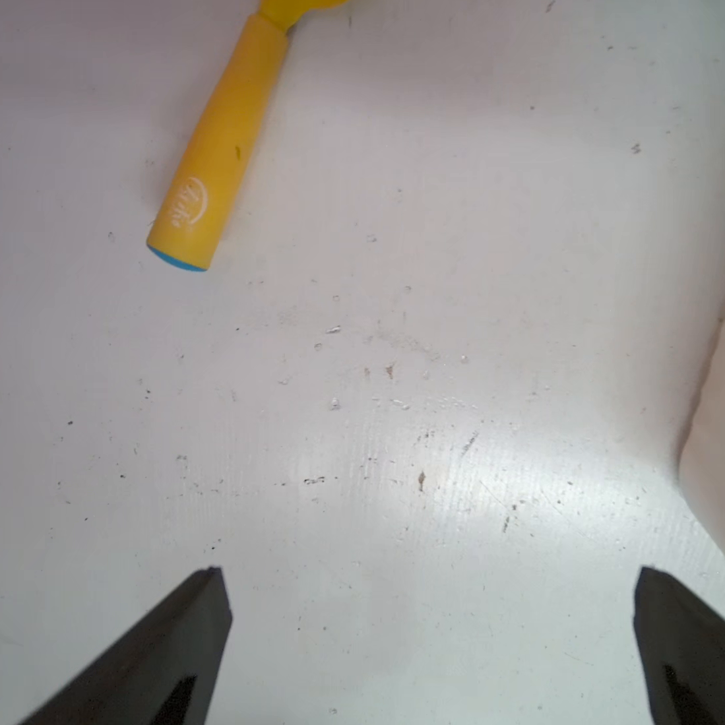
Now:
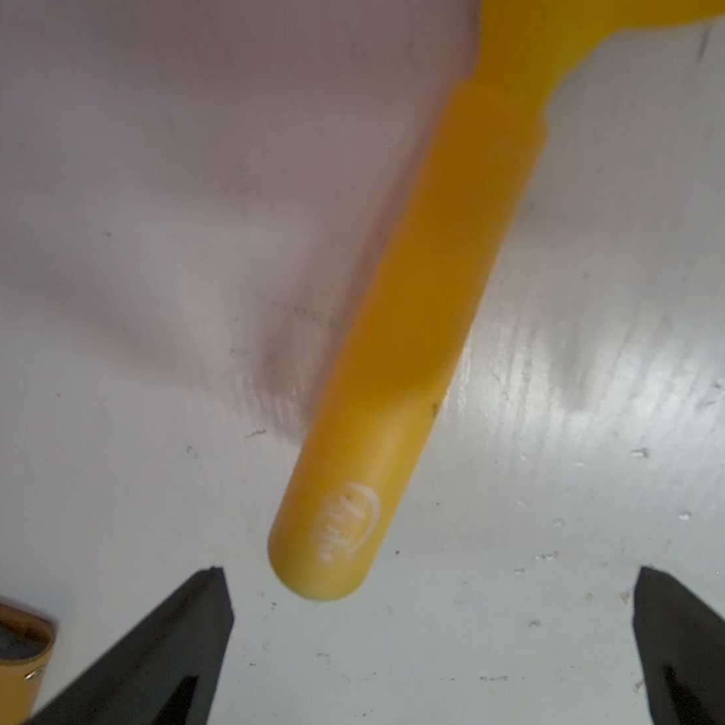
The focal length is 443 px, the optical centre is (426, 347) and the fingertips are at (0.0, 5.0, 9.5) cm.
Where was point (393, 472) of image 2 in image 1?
[215, 183]
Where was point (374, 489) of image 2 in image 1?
[205, 185]
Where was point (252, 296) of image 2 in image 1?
[154, 125]
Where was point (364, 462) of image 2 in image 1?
[200, 164]
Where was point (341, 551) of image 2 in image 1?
[184, 221]
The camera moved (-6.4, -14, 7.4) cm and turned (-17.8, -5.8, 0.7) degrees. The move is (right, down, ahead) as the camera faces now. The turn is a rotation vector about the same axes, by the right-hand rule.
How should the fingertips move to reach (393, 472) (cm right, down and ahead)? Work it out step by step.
Same point in image 1: (215, 183)
Lens distortion: small
Corrected for the turn = (215, 183) rotated by (17.8, 5.8, -0.7) degrees = (232, 16)
Shift in y = 16 - 472 = -456 px
Pixels from centre = 16 - 347 = -331 px
Depth = (focal length * move down - pixels from centre * move ahead) / shift = (443 * (-14) - (-331) * 7.4) / (-456) = (-6202 - (-2449.4)) / (-456) = -3752.6 / (-456) = 8.2 cm
Right of the camera = (x - centre x) * depth / focal length = (393 - 426) * 8.2 / 443 = -0.6 cm
Down from the camera = (y - centre y) * depth / focal length = (472 - 347) * 8.2 / 443 = 2.3 cm
From the fingertips = (right, down, depth) - fingertips = (-0.6, 2.3, 8.2) - (0.0, 5.0, 9.5) = (-0.6, -2.7, -1.3) cm
Between the fingers? no
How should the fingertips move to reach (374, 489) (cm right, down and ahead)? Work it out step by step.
Same point in image 1: (205, 185)
Lens distortion: small
Corrected for the turn = (205, 185) rotated by (17.8, 5.8, -0.7) degrees = (222, 19)
Shift in y = 19 - 489 = -470 px
Pixels from centre = 19 - 347 = -328 px
Depth = (focal length * move down - pixels from centre * move ahead) / shift = (443 * (-14) - (-328) * 7.4) / (-470) = (-6202 - (-2427.2)) / (-470) = -3774.8 / (-470) = 8.0 cm
Right of the camera: about -0.9 cm
Down from the camera: about 2.4 cm
From the fingertips = (right, down, depth) - fingertips = (-0.9, 2.4, 8.0) - (0.0, 5.0, 9.5) = (-0.9, -2.6, -1.5) cm
Between the fingers? no
